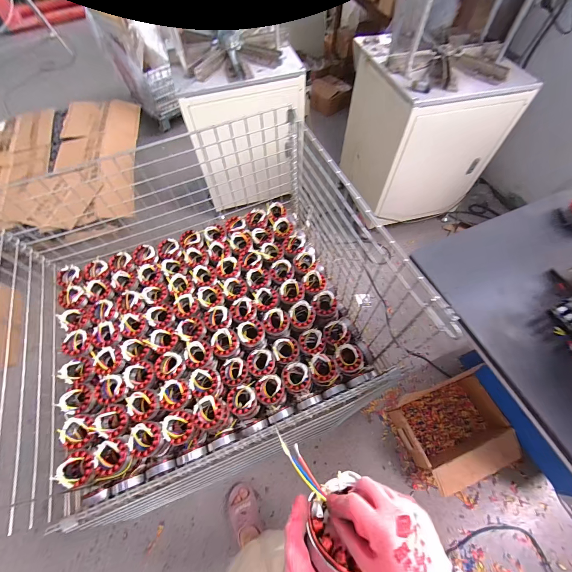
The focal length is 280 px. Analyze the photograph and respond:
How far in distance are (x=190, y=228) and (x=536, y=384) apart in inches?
42.95

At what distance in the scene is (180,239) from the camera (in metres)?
1.062

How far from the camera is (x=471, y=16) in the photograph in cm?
127.5

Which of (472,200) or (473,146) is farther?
(472,200)

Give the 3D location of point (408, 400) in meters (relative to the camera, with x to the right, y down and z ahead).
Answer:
(0.507, 0.476, 1.152)

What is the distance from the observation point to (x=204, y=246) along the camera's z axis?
1052 millimetres

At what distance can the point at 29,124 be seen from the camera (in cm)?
179.2

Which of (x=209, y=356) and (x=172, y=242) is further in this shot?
(x=172, y=242)

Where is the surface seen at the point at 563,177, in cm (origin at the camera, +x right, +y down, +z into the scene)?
(135.6, -52.9, 135.4)

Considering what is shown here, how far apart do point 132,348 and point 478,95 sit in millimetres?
1516

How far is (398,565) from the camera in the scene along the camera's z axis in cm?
22.9

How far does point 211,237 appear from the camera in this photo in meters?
1.082

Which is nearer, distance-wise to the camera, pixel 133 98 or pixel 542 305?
pixel 542 305

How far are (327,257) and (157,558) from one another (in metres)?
1.215

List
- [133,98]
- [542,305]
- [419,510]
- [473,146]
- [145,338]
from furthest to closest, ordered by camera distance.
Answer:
[133,98]
[473,146]
[145,338]
[542,305]
[419,510]

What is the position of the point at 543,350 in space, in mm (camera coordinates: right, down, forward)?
(473, 118, 510)

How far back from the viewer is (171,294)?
38.14 inches

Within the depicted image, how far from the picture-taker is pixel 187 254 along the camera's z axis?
1026mm

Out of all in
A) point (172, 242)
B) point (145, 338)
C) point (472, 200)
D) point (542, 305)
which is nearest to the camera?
point (542, 305)

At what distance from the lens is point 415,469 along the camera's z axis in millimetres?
1048

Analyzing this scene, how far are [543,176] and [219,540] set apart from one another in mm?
2183

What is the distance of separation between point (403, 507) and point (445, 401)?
107.7cm

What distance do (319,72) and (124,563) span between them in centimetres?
298.1
